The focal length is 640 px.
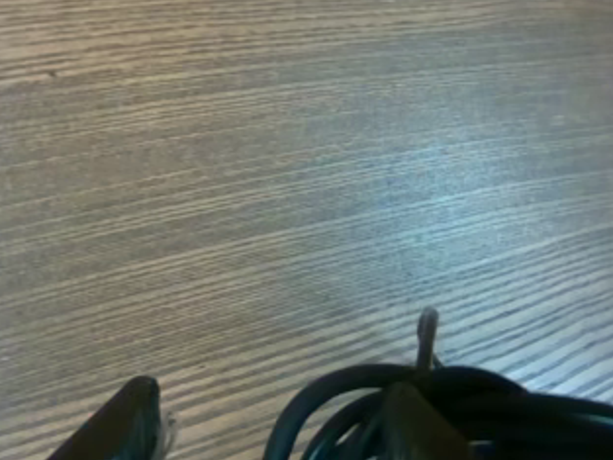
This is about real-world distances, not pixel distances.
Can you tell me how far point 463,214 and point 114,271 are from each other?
171 millimetres

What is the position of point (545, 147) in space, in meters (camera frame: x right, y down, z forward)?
(0.128, -0.045, 0.345)

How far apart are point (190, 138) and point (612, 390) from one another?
0.866ft

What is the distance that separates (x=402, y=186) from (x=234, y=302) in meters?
0.099

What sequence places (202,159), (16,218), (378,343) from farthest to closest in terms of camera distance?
1. (378,343)
2. (202,159)
3. (16,218)

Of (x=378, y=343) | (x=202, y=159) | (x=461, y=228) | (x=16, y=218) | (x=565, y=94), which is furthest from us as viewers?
(x=565, y=94)

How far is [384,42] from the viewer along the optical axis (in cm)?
30.7

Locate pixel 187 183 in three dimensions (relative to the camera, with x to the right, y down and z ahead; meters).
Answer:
(-0.051, -0.020, 0.266)

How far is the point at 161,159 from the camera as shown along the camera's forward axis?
26.1cm

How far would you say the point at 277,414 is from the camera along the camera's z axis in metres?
0.278

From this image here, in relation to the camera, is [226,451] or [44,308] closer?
[44,308]

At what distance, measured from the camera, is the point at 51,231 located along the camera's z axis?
243 mm

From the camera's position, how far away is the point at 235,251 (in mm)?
273

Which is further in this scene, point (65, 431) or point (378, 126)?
point (378, 126)

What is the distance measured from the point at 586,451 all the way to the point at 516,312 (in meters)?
0.229

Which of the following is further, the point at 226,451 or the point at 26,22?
the point at 226,451

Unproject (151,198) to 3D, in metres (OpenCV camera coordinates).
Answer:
(-0.064, -0.013, 0.259)

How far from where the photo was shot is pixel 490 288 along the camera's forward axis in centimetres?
32.7

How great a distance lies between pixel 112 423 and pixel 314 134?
0.225 meters

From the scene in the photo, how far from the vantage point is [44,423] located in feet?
0.789

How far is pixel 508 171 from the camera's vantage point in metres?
0.334

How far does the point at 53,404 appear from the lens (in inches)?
9.53

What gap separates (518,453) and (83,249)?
0.187 metres
